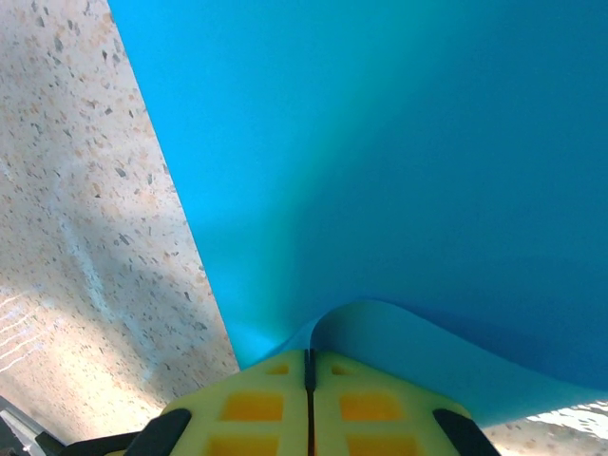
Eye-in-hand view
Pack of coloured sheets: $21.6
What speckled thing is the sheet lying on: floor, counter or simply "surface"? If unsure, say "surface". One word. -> Surface
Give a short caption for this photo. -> Gripper lifting a blue sheet's edge
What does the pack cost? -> The pack of coloured sheets costs $21.6.
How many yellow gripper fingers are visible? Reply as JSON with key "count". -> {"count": 2}
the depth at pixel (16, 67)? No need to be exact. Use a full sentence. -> The distance from the camera to pixel (16, 67) is 4 inches.
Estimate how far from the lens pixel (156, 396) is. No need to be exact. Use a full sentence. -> The camera sees pixel (156, 396) at a depth of 7 inches.
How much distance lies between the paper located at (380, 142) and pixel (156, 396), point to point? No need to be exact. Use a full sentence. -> A string stretched from the paper located at (380, 142) to pixel (156, 396) would measure 7 inches.
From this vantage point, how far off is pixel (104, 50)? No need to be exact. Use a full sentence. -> Looking through the camera, pixel (104, 50) is about 3 inches away.
